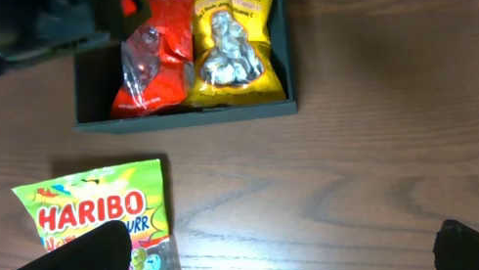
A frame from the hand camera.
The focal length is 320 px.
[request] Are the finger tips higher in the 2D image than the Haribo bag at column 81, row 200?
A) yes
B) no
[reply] B
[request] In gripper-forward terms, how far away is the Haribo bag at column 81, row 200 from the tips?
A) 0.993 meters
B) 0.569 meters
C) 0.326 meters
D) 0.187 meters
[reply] D
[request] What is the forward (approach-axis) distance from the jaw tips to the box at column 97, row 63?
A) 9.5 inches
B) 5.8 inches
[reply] A
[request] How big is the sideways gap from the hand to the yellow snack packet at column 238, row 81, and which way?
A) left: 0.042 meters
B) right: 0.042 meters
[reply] A
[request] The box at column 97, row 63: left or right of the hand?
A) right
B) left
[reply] B
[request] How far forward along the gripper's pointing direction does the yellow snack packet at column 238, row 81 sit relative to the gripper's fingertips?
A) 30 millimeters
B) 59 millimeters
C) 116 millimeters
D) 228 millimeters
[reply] D
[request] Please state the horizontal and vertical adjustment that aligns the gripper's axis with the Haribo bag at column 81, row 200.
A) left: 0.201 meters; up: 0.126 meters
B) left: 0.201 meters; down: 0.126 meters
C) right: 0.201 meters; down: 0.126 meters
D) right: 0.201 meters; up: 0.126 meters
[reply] B
